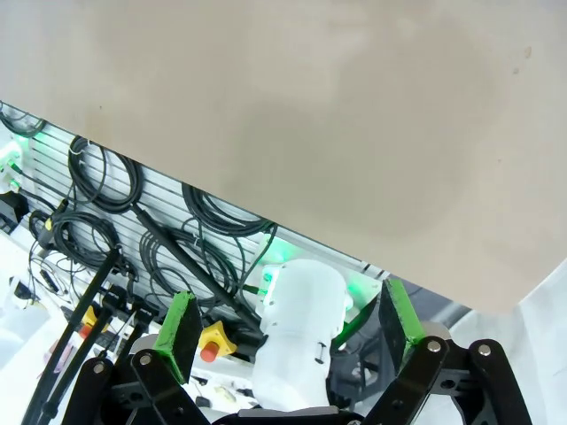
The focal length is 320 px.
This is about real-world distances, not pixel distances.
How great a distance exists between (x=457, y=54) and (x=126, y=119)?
1.112ft

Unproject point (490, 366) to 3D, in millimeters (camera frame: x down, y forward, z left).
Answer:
(45, 78, -64)

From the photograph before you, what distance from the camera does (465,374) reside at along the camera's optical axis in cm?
8.4

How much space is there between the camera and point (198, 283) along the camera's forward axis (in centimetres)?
69.1

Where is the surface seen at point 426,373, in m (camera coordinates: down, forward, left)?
(0.044, 0.079, -0.041)

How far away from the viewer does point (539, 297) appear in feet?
3.432

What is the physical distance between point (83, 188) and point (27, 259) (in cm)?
47.4

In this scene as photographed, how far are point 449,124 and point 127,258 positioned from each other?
2.344ft

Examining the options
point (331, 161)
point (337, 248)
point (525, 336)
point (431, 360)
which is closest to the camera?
point (431, 360)

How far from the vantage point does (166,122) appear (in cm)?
31.3

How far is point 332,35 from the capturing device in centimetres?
23.1

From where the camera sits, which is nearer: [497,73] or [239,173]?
[497,73]

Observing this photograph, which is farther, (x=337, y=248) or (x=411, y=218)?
(x=337, y=248)

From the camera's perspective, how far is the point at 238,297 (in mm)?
679

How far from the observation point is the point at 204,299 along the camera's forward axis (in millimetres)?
720

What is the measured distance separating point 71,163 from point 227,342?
0.524 meters

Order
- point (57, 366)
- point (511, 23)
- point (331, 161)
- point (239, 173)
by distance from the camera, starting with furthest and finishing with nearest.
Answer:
point (57, 366) > point (239, 173) > point (331, 161) > point (511, 23)

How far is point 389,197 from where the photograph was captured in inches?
12.22

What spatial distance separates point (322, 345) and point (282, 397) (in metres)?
0.104

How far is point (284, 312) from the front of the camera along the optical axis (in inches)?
19.62

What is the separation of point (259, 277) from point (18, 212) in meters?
0.692

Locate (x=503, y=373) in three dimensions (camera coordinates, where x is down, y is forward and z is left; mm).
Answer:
(47, 74, -67)

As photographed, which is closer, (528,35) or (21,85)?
(528,35)
